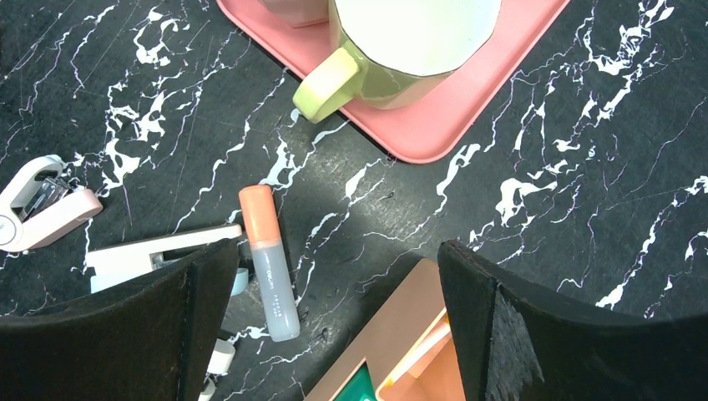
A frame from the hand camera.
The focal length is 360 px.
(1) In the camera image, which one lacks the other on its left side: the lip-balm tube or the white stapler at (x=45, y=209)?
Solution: the white stapler
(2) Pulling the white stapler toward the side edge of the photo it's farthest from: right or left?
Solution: right
